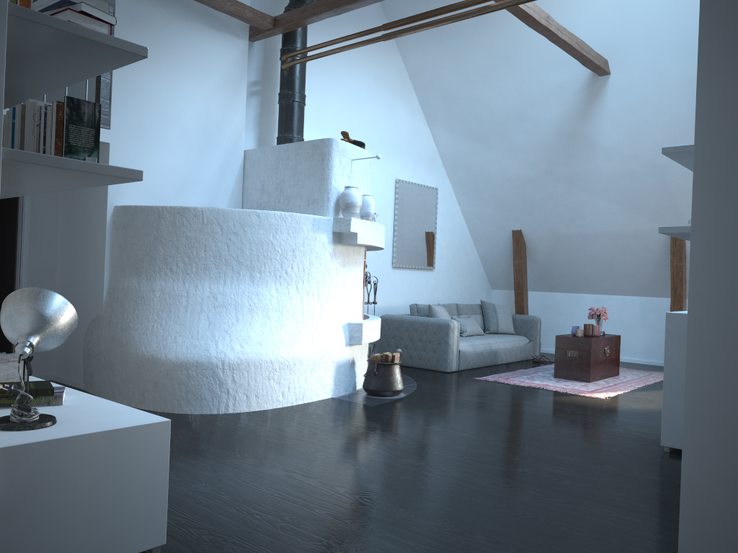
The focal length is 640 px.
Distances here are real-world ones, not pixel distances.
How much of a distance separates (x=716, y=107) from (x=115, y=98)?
4710 millimetres

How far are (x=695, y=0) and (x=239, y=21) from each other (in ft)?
14.9

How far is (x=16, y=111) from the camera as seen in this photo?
233 centimetres

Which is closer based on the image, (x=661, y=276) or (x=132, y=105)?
(x=132, y=105)

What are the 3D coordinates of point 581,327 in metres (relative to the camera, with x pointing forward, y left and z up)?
(9.64, -3.21, -0.78)

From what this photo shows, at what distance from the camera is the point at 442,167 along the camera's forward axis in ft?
31.0

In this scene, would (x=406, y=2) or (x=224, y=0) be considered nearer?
(x=224, y=0)

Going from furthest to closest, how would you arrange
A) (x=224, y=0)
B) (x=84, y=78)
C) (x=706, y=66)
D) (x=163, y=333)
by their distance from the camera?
(x=224, y=0) > (x=163, y=333) > (x=84, y=78) > (x=706, y=66)

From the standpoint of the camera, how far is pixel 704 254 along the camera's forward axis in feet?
7.34

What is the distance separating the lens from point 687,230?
347cm

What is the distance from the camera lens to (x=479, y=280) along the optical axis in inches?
408

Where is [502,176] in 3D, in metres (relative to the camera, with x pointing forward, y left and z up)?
(9.02, -1.89, 1.42)

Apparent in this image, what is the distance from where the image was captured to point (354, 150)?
19.6ft

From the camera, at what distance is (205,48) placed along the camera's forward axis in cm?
605

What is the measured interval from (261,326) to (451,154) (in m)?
5.10

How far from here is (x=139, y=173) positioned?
228 cm

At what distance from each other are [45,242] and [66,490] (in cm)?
435

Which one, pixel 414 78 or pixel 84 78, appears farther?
pixel 414 78

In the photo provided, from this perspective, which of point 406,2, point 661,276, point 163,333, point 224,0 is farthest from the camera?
point 661,276

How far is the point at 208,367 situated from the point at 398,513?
91.6 inches

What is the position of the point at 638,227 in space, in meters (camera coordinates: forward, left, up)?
(8.38, -3.54, 0.65)

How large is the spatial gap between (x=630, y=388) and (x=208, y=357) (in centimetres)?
449

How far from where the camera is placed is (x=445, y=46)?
817 centimetres
